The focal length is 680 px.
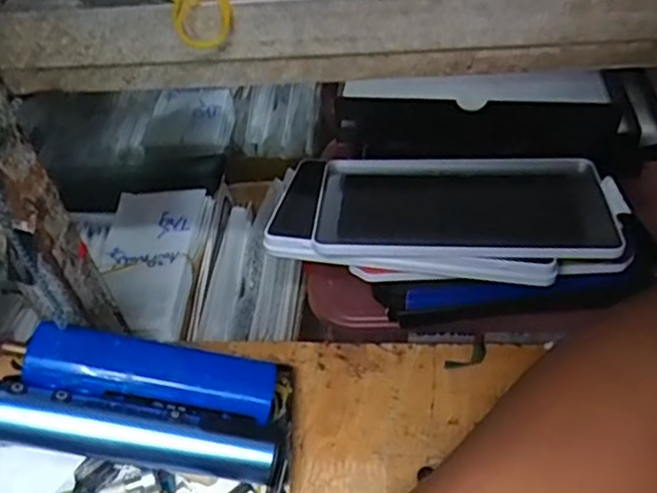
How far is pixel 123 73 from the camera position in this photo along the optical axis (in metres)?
0.28

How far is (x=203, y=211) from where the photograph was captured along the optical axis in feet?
1.96

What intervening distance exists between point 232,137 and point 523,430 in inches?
16.92

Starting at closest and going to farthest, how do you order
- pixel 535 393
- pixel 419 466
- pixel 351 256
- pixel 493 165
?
pixel 535 393, pixel 419 466, pixel 351 256, pixel 493 165

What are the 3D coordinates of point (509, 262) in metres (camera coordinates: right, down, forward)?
(0.105, 0.009, 0.397)

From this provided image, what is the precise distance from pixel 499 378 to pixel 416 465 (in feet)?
0.23

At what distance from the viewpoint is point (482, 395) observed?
386 millimetres

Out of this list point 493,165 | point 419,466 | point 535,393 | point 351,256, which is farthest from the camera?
point 493,165

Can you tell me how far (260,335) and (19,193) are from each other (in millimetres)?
269

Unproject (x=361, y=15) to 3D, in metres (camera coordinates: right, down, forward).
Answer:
(0.012, -0.087, 0.254)

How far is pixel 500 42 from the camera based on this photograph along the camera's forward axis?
0.851 feet

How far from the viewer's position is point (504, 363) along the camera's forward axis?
1.302ft

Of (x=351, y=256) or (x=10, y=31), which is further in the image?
(x=351, y=256)

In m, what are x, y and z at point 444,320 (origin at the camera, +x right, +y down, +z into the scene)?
(0.074, 0.047, 0.433)

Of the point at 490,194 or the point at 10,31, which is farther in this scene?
the point at 490,194

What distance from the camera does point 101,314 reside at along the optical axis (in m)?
0.38

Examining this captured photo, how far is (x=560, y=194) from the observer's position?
430mm

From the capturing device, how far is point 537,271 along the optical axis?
0.40 meters

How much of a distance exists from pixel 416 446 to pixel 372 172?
0.621 ft

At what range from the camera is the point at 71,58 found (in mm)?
275

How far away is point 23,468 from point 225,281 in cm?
23.6

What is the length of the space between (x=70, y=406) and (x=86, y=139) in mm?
412

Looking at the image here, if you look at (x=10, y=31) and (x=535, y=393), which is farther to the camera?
(x=535, y=393)
